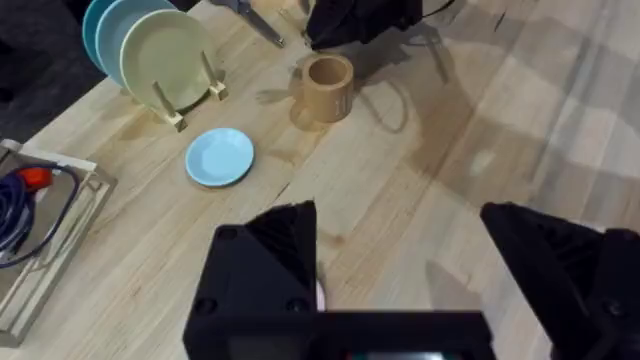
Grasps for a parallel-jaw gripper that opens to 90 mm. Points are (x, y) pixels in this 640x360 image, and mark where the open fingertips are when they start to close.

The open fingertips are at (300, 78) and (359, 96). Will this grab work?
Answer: Yes

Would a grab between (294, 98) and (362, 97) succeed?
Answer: Yes

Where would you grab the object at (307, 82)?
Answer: [[295, 89], [360, 87]]

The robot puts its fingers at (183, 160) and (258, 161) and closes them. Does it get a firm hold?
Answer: Yes

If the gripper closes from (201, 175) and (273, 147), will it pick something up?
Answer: No

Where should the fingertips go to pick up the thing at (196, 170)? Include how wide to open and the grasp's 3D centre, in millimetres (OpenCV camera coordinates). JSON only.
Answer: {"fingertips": [[185, 176], [256, 143]], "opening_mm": 90, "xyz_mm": [-112, -28, 429]}

